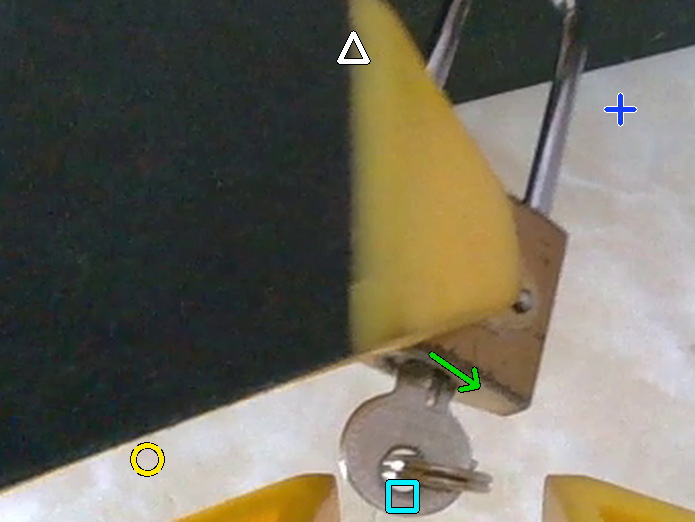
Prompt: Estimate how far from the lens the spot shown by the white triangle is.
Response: Around 7.2 centimetres.

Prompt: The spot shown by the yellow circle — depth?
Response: Around 17.8 centimetres.

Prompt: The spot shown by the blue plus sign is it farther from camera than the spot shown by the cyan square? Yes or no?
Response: Yes.

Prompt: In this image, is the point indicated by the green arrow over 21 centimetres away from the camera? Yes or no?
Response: No.

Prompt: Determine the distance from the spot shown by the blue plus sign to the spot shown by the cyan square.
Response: Around 11.3 centimetres.

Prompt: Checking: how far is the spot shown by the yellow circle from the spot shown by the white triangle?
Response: Around 13.0 centimetres.

